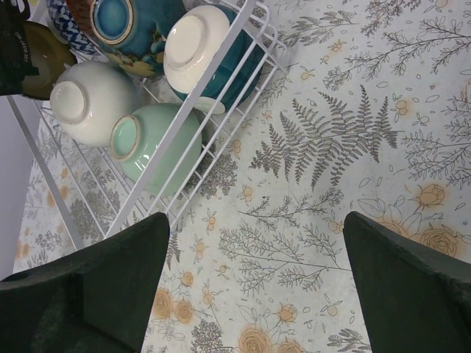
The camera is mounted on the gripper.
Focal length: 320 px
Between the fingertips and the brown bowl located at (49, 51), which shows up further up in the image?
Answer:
The brown bowl located at (49, 51).
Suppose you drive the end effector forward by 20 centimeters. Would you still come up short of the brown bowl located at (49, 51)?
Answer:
Yep.
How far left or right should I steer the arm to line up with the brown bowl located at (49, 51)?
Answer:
Left by 27.5 centimeters.
